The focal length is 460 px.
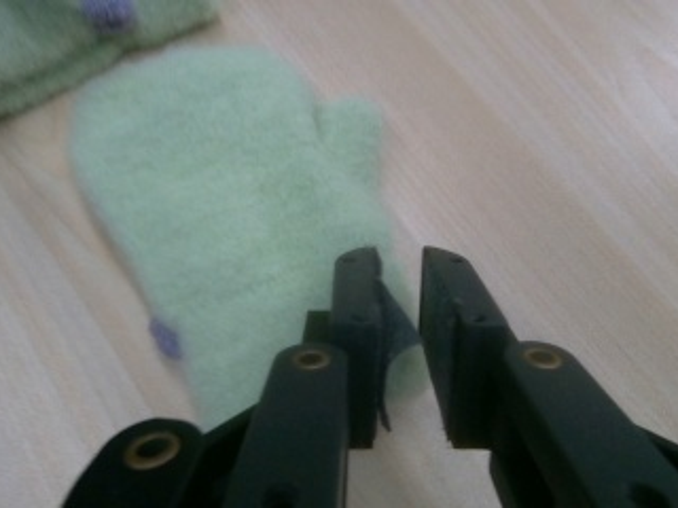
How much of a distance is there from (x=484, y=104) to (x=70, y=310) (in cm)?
14.3

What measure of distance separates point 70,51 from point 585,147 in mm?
167

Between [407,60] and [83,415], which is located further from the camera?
[407,60]

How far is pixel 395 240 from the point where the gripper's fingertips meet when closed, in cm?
2.8

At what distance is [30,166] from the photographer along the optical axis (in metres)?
0.14

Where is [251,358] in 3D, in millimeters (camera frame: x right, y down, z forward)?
(-20, 24, 105)

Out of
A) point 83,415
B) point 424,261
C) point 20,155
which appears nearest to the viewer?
point 424,261

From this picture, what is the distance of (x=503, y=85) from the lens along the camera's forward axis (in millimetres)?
158

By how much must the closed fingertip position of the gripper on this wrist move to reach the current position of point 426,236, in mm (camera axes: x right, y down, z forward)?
(14, -12, 27)

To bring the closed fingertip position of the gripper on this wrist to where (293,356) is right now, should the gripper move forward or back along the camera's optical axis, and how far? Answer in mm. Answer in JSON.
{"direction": "back", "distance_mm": 42}

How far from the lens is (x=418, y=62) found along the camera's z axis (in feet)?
0.53

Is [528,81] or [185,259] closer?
[185,259]

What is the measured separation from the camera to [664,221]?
0.14 metres

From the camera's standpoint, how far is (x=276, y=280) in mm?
113

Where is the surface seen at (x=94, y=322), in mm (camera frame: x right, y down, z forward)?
(-68, 19, 129)

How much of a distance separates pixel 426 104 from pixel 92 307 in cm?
12.1

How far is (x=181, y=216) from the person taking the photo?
124 millimetres

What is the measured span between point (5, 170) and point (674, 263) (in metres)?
0.21

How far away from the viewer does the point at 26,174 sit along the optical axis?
5.67 inches

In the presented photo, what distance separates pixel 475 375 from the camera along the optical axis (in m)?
0.07

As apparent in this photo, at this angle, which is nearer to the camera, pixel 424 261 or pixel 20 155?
pixel 424 261

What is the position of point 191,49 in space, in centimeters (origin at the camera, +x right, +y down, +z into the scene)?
(-5.0, -7.0, 15.9)

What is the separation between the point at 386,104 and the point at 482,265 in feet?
0.21

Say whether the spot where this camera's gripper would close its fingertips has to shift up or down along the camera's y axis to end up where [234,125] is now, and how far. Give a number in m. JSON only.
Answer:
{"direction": "up", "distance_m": 0.044}

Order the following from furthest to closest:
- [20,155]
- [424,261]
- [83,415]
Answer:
[20,155], [83,415], [424,261]

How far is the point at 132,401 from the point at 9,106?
0.10 metres

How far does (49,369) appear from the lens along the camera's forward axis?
12.5 centimetres
